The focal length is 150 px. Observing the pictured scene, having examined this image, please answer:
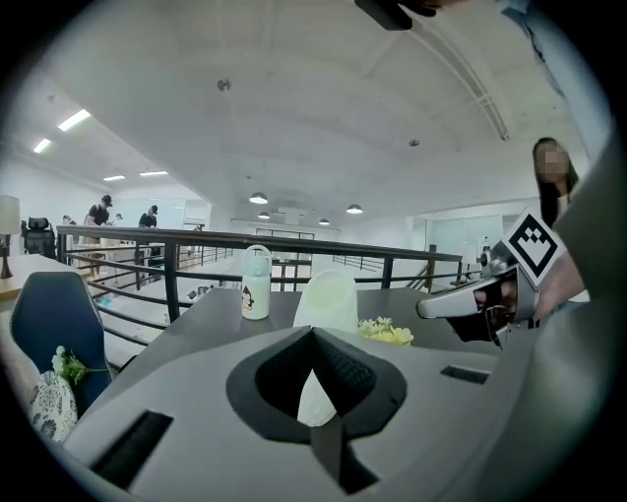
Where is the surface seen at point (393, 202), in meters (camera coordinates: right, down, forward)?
(2.354, -1.440, 3.963)

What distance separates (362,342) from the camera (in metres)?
0.08

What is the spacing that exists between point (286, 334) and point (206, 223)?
211.41 inches

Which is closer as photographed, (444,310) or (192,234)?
(444,310)

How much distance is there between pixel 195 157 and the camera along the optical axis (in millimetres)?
2259

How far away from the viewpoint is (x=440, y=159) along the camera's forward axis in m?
2.54

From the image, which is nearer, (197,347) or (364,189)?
(197,347)

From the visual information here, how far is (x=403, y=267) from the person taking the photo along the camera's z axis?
3.55m

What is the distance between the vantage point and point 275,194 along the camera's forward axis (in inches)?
214.47

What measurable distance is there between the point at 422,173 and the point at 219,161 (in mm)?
5235

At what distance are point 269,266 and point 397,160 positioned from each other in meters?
4.32

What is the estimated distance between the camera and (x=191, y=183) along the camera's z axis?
2.53 meters

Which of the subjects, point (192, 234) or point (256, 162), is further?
point (256, 162)

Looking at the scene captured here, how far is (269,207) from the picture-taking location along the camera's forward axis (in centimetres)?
624.6

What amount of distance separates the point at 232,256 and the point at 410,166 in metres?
7.45

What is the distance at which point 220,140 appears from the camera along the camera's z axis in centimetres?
262.6

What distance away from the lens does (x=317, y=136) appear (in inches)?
109.58

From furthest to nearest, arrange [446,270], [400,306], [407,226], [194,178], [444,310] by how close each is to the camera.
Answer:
[407,226] → [446,270] → [194,178] → [400,306] → [444,310]

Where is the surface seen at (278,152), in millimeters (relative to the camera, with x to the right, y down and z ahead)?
(-895, -2509, 3295)

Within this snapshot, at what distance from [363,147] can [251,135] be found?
2.57m

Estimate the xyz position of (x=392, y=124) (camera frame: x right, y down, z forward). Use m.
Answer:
(1.525, -2.450, 2.148)

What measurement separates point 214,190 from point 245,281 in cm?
445.5

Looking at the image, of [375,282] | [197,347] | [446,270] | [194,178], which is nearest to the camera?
[197,347]
